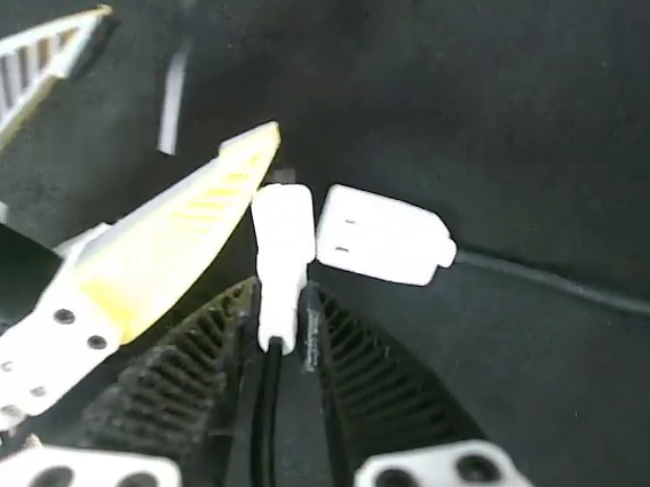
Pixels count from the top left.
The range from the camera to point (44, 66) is 13.0cm.
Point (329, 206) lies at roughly 20.7cm from the camera.
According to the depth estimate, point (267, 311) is 13.1cm from the camera.
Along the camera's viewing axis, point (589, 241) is 22.1cm out.
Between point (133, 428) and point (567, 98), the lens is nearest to point (133, 428).
